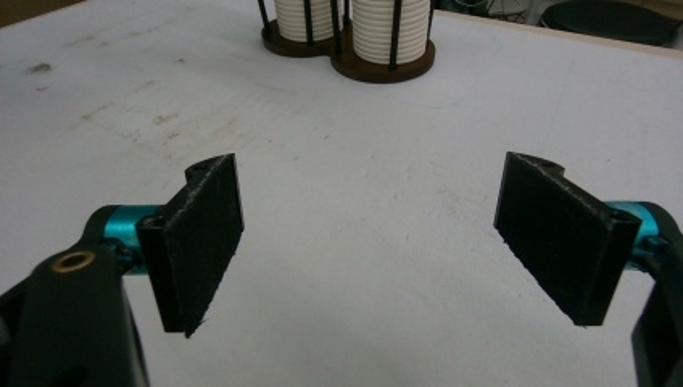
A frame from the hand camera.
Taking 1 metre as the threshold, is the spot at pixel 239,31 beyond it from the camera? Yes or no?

No

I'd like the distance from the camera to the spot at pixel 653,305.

0.064 metres

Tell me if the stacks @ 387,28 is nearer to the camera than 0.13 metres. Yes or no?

No

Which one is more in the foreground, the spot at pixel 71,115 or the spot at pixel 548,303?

The spot at pixel 548,303

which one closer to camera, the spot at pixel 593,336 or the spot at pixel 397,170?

The spot at pixel 593,336

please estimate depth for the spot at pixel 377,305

0.177 metres

